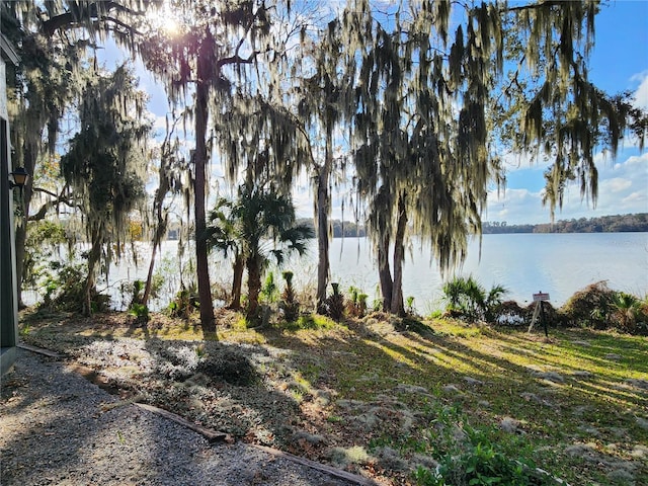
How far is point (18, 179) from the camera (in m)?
4.09
